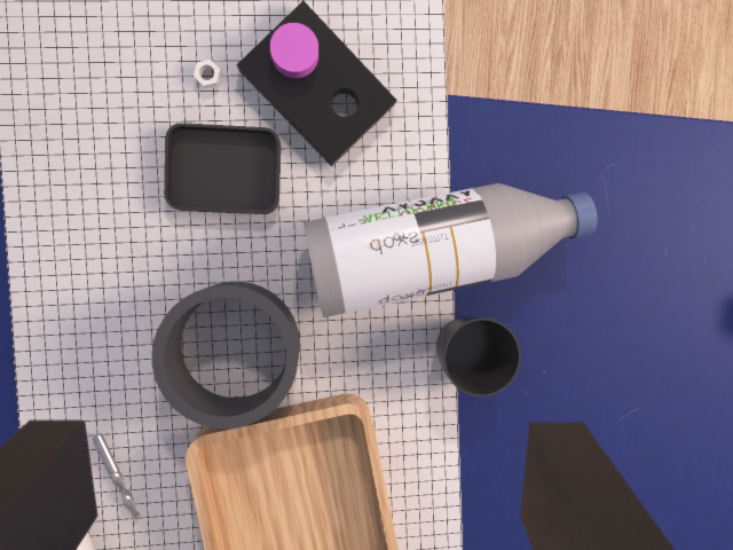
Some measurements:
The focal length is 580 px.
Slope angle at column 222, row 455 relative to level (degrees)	0
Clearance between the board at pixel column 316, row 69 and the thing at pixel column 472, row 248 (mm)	38
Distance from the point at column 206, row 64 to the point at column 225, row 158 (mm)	64
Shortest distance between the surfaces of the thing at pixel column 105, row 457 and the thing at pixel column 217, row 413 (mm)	65
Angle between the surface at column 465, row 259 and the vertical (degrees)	68
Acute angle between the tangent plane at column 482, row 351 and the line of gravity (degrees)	90
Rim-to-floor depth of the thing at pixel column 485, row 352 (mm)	39
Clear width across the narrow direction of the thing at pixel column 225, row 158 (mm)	54
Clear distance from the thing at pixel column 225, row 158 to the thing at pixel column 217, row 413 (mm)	48
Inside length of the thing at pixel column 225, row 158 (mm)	73
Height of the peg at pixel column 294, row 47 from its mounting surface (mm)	14
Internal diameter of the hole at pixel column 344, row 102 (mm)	20
